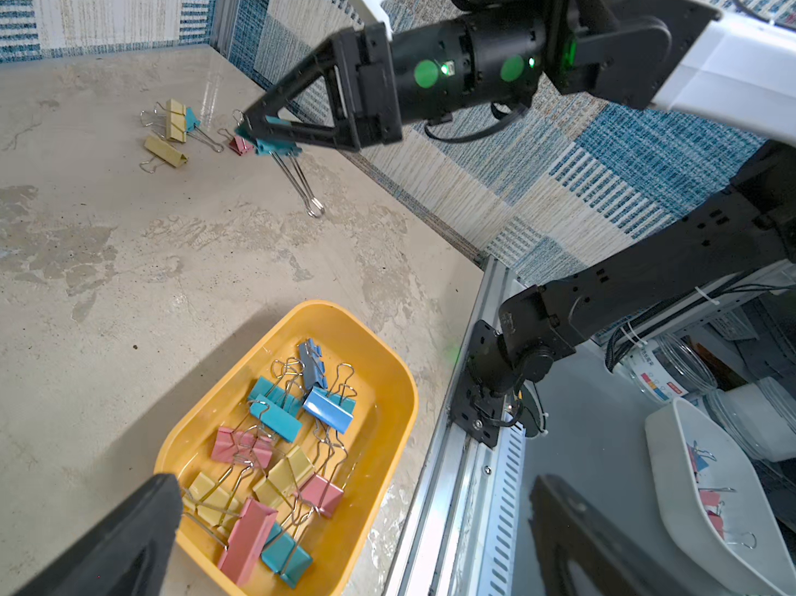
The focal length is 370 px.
If the shallow yellow-orange plastic storage box at x=388, y=401 were picked up and set down at the teal metal binder clip at x=264, y=410, it would have traveled across the image to the left.
For the pink clip at x=250, y=533 to get to the shallow yellow-orange plastic storage box at x=388, y=401, it must be dragged across the image to the right.
Toward the teal metal binder clip at x=264, y=410, the pink clip at x=250, y=533 must move in the image in this vertical direction: up.
Vertical direction in the photo, the shallow yellow-orange plastic storage box at x=388, y=401 to the pink clip at x=250, y=533: down.
Camera depth of the pink clip at x=250, y=533 relative to the shallow yellow-orange plastic storage box at x=388, y=401: closer.
